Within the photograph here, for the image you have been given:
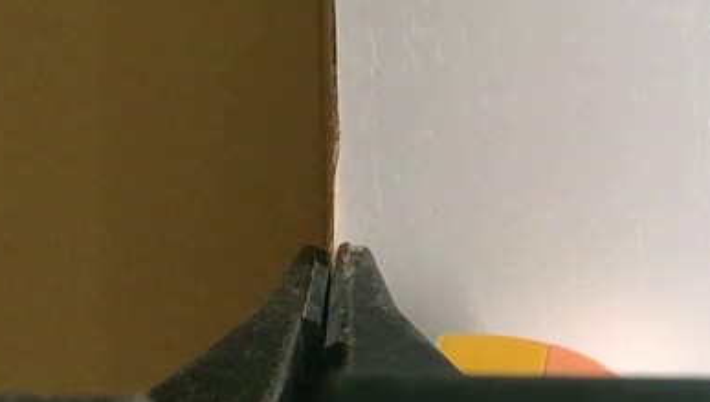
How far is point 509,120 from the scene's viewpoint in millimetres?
587

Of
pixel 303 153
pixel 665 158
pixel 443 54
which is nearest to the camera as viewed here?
pixel 303 153

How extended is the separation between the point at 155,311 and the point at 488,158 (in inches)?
16.80

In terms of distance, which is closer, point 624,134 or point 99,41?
point 99,41

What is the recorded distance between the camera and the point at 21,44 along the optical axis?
20.7 centimetres

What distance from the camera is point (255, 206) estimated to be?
20.0 centimetres

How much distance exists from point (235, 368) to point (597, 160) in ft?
1.709

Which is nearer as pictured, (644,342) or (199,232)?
(199,232)

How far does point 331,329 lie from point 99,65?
0.428 ft

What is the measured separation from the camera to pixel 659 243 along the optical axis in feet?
1.872

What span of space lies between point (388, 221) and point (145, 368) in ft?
1.455

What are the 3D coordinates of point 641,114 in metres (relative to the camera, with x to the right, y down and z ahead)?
(0.201, -0.061, 0.552)

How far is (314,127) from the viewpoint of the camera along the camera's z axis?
19.7 cm

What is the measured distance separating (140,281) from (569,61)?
42.8 cm

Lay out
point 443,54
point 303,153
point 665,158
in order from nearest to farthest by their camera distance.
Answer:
point 303,153, point 665,158, point 443,54

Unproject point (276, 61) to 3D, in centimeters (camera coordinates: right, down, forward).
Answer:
(-2.0, -3.5, 19.8)

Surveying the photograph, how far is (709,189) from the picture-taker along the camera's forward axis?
0.548m

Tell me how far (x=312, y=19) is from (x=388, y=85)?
419 mm

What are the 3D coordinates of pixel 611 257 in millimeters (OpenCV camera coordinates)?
(190, 42, 586)

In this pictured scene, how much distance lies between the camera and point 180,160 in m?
0.203

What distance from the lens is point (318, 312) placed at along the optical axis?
0.109 meters

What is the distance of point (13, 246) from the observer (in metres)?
0.209

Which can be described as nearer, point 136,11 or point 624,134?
point 136,11
